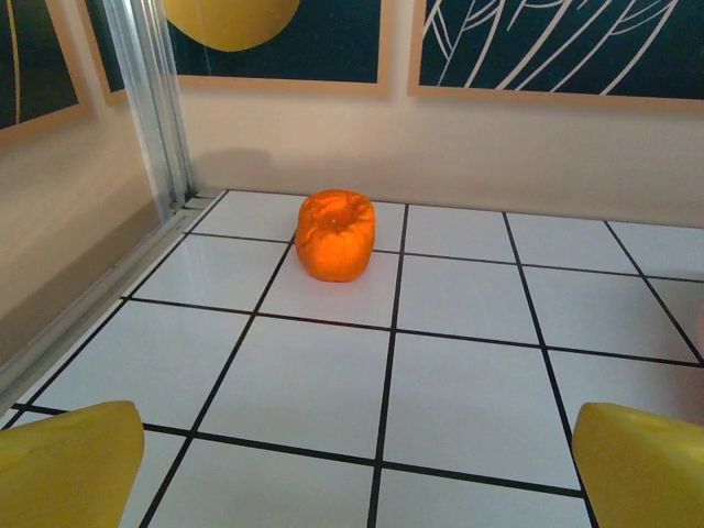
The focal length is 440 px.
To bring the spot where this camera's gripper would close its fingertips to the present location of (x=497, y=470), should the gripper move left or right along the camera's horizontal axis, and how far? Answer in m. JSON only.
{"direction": "right", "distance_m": 0.072}

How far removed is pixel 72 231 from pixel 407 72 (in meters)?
0.344

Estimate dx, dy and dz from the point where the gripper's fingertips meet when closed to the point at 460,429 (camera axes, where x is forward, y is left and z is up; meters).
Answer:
(0.140, -0.058, -0.054)

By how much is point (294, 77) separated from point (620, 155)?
13.44 inches

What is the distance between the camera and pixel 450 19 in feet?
1.310

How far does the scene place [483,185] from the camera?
473 millimetres

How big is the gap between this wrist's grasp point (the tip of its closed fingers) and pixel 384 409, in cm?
15.9

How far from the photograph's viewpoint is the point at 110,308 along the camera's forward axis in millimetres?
313

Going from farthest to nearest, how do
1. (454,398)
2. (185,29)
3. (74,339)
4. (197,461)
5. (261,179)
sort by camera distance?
(261,179) > (185,29) > (74,339) > (454,398) > (197,461)

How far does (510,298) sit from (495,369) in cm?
7.8

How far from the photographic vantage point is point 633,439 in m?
0.076

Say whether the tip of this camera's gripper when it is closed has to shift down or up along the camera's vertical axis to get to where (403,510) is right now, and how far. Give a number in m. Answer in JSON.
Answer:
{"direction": "down", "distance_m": 0.078}

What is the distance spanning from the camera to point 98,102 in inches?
15.79

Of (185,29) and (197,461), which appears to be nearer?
(197,461)

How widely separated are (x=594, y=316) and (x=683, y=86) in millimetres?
255

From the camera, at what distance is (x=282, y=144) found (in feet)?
1.590

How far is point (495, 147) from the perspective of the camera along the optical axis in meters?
0.451

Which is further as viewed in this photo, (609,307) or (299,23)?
(299,23)

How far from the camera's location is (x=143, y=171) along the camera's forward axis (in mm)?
475

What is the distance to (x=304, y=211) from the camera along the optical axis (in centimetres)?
33.9

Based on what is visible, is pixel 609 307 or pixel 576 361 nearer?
pixel 576 361

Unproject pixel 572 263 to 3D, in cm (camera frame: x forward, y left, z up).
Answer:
(37.2, -19.1, 0.3)

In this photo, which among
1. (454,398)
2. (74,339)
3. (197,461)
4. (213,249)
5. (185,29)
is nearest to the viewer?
(197,461)

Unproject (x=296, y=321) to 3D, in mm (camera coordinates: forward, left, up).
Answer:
(305, 38, -39)

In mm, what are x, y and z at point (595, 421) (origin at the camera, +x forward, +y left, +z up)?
(87, -50, -31)

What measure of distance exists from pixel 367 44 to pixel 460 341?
0.301 meters

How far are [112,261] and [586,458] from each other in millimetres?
435
